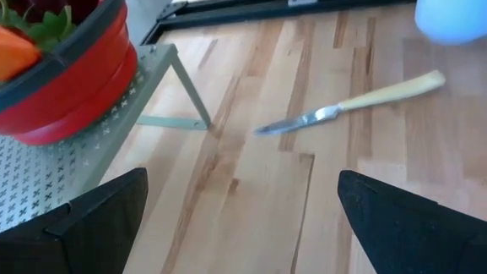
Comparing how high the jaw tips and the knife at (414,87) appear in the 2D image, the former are lower.
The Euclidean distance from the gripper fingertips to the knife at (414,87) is 29.5 cm.
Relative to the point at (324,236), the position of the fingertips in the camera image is higher.
